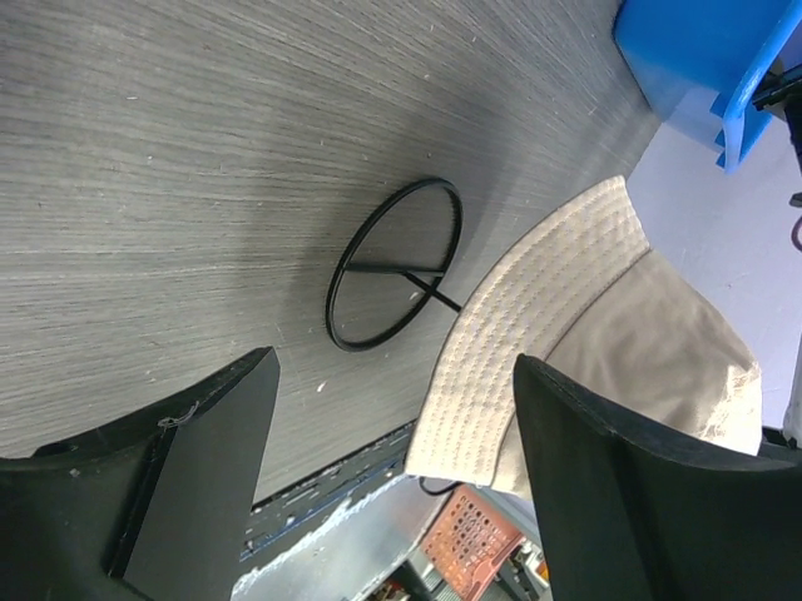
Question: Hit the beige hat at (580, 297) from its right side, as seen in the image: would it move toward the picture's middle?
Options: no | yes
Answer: yes

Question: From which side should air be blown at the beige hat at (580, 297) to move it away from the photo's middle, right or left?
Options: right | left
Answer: left

